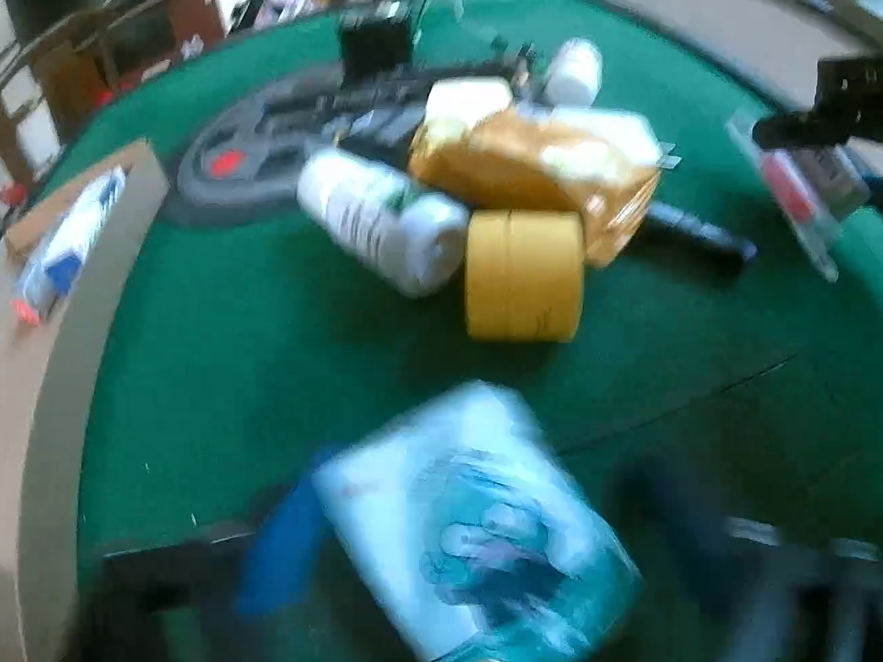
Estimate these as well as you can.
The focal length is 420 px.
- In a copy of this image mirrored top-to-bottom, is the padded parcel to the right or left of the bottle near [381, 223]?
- Right.
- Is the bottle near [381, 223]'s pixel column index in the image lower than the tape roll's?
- Yes.
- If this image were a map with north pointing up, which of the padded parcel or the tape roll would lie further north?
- The padded parcel.
